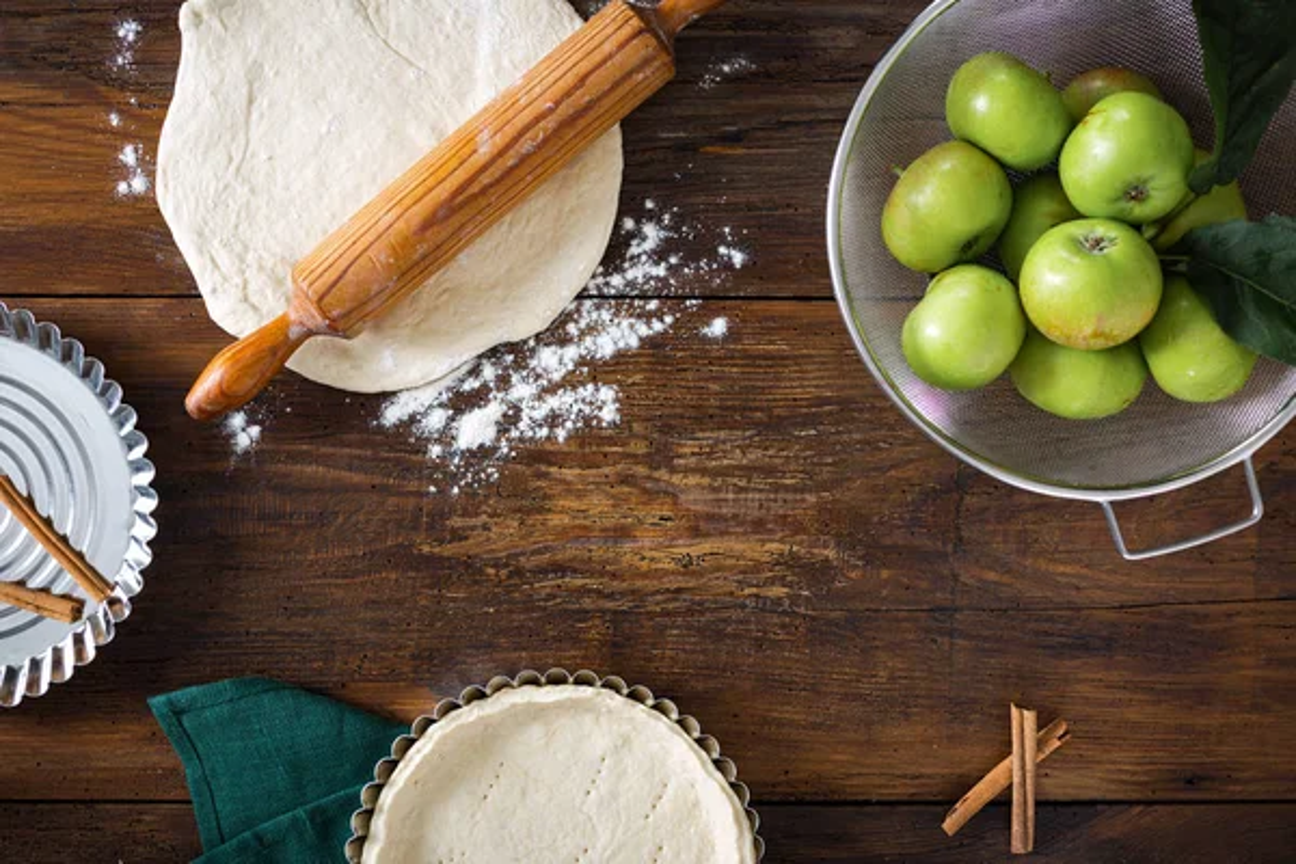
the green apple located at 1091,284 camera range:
80.7 centimetres
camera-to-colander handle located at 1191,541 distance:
90.9 centimetres
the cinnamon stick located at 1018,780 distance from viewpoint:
95.6 centimetres
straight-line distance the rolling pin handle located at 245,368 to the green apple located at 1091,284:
42.5 centimetres
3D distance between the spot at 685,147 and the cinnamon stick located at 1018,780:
39.7 centimetres
